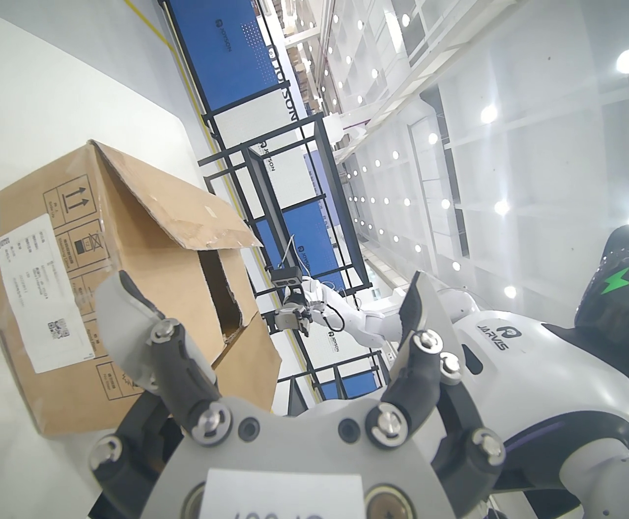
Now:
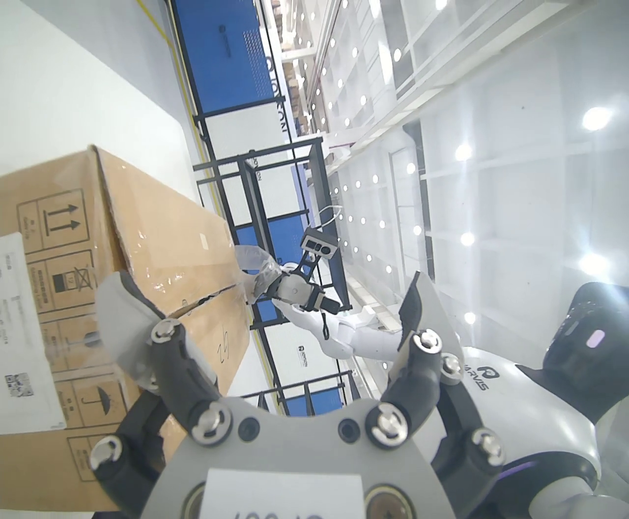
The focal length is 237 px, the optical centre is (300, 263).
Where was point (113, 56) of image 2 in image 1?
[120, 67]
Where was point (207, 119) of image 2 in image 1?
[216, 116]
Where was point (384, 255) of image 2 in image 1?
[411, 234]
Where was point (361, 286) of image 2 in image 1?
[390, 269]
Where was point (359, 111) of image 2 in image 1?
[371, 85]
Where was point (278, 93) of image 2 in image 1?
[282, 79]
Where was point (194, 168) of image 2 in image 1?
[200, 163]
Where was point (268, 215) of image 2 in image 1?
[282, 205]
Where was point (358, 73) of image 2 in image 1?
[366, 46]
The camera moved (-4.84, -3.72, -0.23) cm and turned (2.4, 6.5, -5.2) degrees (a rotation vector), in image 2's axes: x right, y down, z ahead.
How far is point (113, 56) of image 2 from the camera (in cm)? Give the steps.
Match in image 1: (120, 67)
Lens distortion: too large to triangulate
Depth ≈ 136.0 cm
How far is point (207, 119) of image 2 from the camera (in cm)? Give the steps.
Match in image 1: (216, 116)
Lens distortion: small
Corrected for the turn = (216, 116) rotated by (-2.4, -6.5, 5.2) degrees = (201, 115)
Shift in x = 201 - 207 = -6 px, too small to triangulate
Depth ≈ 281.9 cm
